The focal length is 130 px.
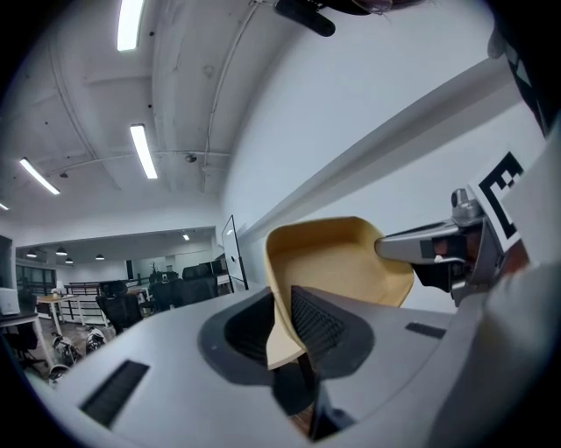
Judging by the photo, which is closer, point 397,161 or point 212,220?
point 397,161

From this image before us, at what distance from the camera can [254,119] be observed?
140.3cm

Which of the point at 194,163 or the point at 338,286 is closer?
the point at 338,286

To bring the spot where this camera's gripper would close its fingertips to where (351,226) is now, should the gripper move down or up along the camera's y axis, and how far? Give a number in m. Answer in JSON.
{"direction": "up", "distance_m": 0.051}

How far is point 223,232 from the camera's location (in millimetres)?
2386

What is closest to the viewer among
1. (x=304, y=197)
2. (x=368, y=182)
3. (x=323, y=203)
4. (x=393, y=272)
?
(x=393, y=272)

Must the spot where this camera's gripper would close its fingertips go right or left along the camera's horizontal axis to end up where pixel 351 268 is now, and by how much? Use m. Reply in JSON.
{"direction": "right", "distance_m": 0.082}

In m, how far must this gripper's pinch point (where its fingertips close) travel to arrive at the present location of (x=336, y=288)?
0.068

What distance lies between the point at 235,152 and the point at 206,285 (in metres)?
2.127

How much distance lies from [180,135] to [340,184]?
8.702 feet

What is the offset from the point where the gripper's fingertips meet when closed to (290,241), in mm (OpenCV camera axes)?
(4, -33, 47)

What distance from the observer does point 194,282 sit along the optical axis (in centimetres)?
141.0

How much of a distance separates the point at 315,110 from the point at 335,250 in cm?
95.1

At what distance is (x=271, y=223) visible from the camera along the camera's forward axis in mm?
1519

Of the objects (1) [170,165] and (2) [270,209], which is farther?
(1) [170,165]

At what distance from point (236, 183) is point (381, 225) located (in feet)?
6.743

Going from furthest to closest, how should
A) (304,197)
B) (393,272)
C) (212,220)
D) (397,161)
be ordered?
(212,220) > (304,197) > (397,161) > (393,272)

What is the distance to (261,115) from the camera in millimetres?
1258

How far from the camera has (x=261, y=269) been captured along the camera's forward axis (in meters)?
1.868

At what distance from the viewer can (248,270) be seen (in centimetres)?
237.1

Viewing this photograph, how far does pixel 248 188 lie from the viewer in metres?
1.637

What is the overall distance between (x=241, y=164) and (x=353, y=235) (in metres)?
2.013

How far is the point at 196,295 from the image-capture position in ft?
4.438

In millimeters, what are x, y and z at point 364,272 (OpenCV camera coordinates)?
(108, 63, 148)

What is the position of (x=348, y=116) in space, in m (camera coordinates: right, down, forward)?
(0.351, -0.560, 0.526)

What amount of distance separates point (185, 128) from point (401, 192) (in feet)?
9.372

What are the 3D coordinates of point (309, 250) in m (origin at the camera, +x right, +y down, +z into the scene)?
(0.037, 0.034, 0.164)
